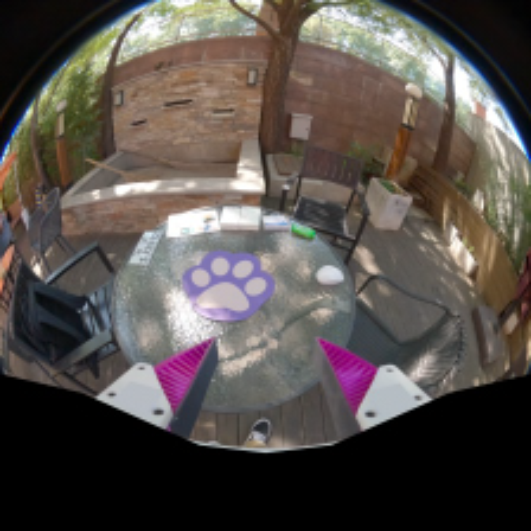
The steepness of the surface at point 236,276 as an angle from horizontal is 3 deg.
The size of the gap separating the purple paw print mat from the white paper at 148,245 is 14.1 cm.
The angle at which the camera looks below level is 46 deg.
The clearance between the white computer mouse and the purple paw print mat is 13.6 cm.
